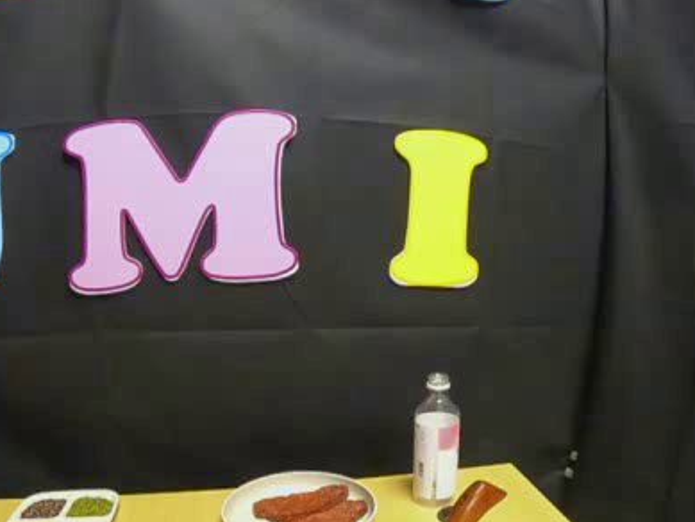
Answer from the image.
Out of the small bottle at column 436, row 440 and pixel column 238, row 456, which one is the farther away?

Pixel column 238, row 456

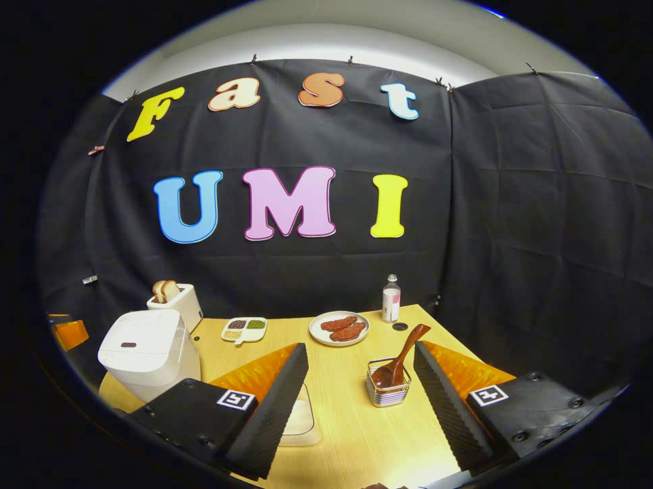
Out of pixel column 271, row 310 and the wooden spoon at column 405, row 347, which one is the farther away?

Pixel column 271, row 310

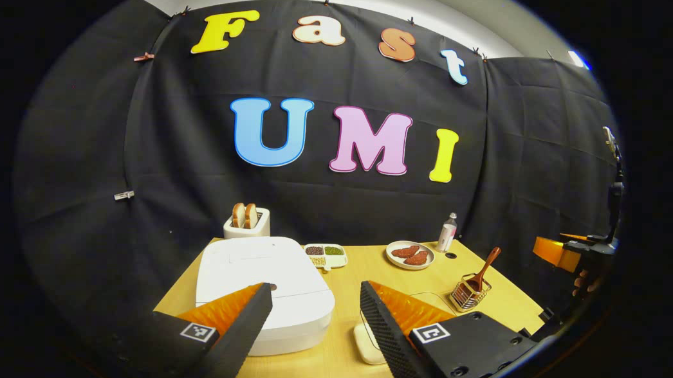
Out of the small bottle at column 448, row 233 and the pale shallow container at column 368, row 344, which one is the farther away?

The small bottle

